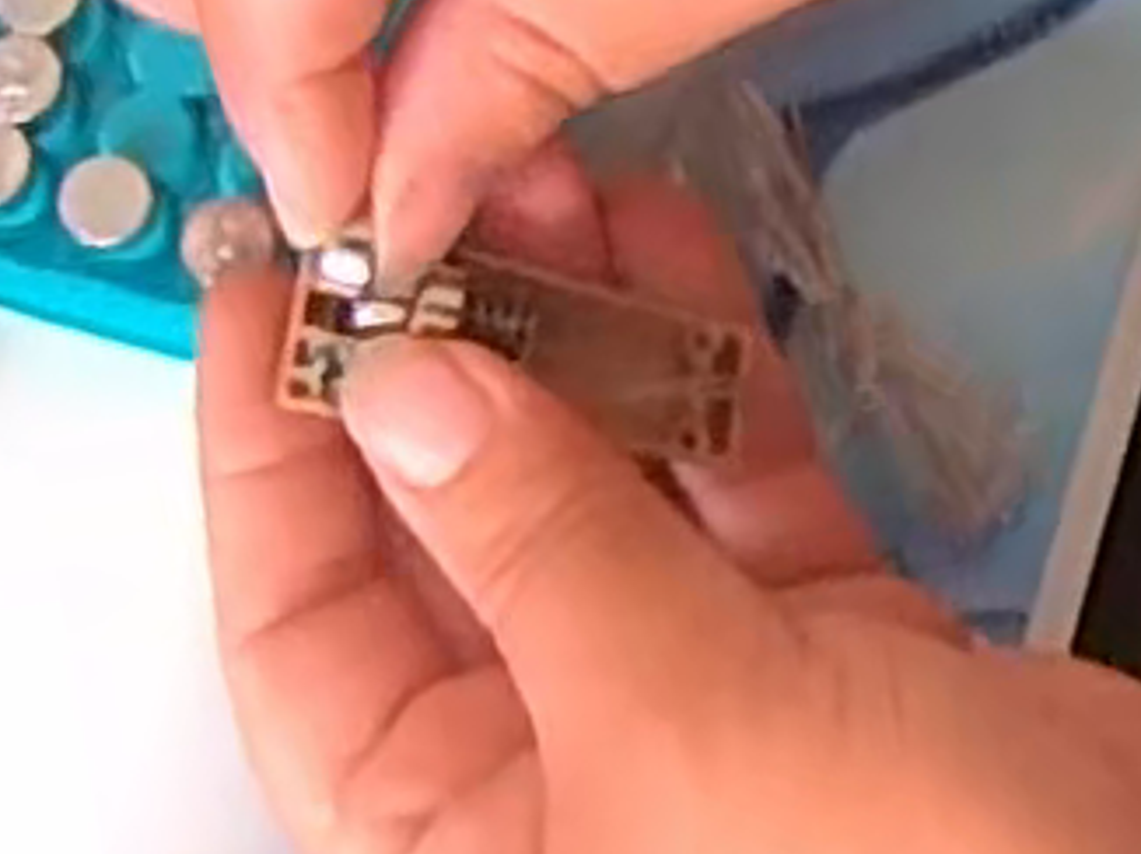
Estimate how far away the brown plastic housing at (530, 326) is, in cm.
23.3
